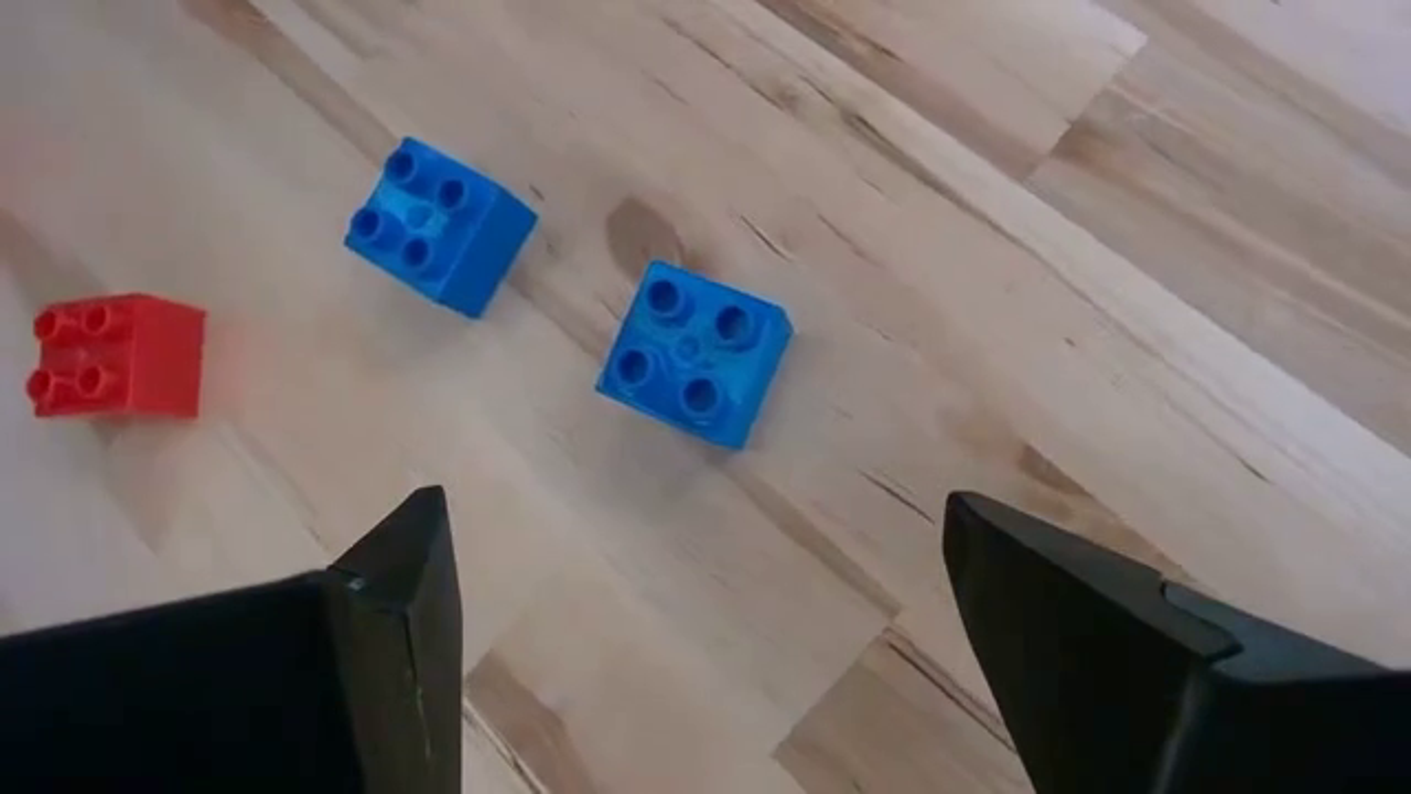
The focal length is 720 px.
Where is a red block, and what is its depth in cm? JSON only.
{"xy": [115, 351], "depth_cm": 18.6}
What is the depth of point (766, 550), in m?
0.163
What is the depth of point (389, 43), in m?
0.205
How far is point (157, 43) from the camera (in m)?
0.225
